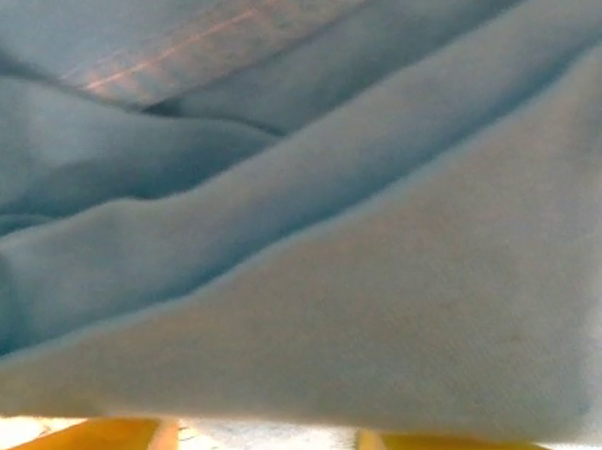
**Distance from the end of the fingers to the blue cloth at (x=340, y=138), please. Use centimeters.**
5.1 cm

